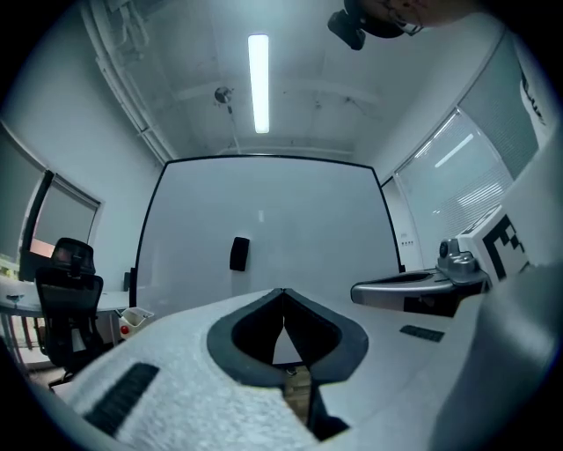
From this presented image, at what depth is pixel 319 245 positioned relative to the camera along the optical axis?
494mm

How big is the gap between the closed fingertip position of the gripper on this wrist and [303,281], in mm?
371

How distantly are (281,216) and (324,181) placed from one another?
0.279 metres

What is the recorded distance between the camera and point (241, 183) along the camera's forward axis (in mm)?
549

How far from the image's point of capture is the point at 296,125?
81.18 inches

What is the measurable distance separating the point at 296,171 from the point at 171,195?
1.930ft

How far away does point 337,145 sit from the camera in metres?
2.427

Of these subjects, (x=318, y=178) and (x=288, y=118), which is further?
(x=288, y=118)

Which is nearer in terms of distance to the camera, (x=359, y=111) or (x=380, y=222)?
(x=380, y=222)

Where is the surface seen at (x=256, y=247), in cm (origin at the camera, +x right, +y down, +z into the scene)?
(-9.3, 8.0, 46.8)

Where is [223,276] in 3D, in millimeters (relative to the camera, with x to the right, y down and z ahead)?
(-205, 178, 422)

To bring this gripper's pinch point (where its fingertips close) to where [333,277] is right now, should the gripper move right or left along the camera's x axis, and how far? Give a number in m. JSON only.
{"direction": "right", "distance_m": 0.185}

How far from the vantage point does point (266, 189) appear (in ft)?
1.804

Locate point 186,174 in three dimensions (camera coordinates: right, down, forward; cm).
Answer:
(-45.9, -24.2, 53.8)

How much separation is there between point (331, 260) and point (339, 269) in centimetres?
5.0

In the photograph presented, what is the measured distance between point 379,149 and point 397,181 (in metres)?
0.670

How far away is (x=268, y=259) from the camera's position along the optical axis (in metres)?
0.459

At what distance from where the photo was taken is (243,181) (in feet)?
1.814

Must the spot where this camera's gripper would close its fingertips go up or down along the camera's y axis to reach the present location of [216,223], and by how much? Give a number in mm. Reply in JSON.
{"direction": "up", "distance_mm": 60}

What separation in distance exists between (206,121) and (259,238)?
2564mm

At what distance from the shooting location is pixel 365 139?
2004mm

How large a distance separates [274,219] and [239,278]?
0.249 metres

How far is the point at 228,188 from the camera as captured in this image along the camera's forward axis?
53.4cm

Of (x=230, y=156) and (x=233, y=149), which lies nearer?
(x=230, y=156)

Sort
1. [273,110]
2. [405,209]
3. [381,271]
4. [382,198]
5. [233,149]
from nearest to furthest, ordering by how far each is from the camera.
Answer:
[381,271] < [382,198] < [405,209] < [273,110] < [233,149]

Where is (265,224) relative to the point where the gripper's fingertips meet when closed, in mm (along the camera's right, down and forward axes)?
(-73, -56, 390)

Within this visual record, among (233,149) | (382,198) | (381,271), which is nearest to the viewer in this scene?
(381,271)
